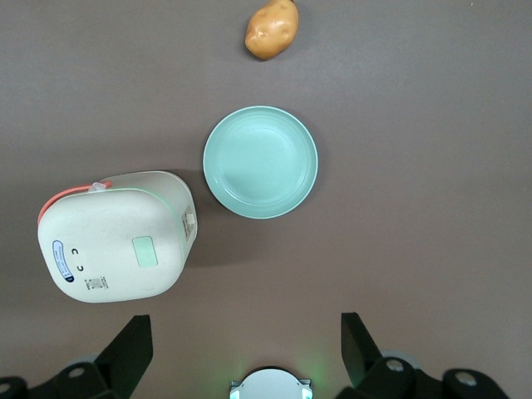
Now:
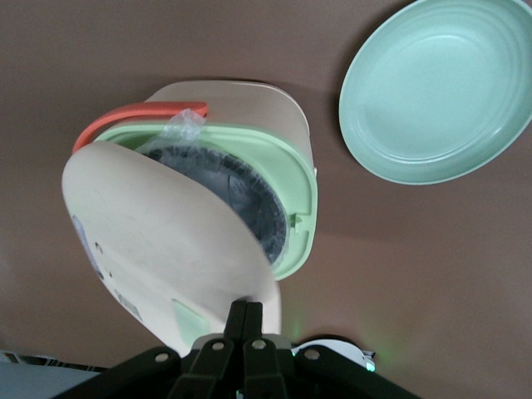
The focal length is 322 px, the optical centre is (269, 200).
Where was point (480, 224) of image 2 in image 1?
[334, 242]
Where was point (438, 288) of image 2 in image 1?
[331, 301]
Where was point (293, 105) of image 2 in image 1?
[175, 179]
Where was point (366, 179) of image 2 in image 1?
[244, 222]
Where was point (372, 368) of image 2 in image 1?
[310, 395]
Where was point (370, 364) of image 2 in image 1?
[307, 391]
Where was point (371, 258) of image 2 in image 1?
[271, 284]
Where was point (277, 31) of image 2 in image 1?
[163, 141]
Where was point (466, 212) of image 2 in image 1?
[320, 234]
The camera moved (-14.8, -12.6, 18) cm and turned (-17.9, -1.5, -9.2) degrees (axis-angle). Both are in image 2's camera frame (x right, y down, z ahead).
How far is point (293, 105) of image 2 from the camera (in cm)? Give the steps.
Same point in image 1: (175, 179)
Lens distortion: small
Corrected for the turn = (175, 179) rotated by (17.9, 1.5, 9.2) degrees = (190, 57)
Parallax in x = 190 - 293 = -103 px
Pixels from centre = 190 - 269 = -79 px
Depth = (focal length · move right - pixels from centre · move ahead) / parallax = (322 · (-14.8) - (-79) · 18) / (-103) = (-4765.6 - (-1422)) / (-103) = -3343.6 / (-103) = 32.5 cm
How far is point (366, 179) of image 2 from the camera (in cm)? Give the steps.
Same point in image 1: (244, 222)
Lens distortion: small
Corrected for the turn = (244, 222) rotated by (17.9, 1.5, 9.2) degrees = (257, 116)
Parallax in x = 257 - 366 = -109 px
Pixels from centre = 257 - 269 = -12 px
Depth = (focal length · move right - pixels from centre · move ahead) / parallax = (322 · (-14.8) - (-12) · 18) / (-109) = (-4765.6 - (-216)) / (-109) = -4549.6 / (-109) = 41.7 cm
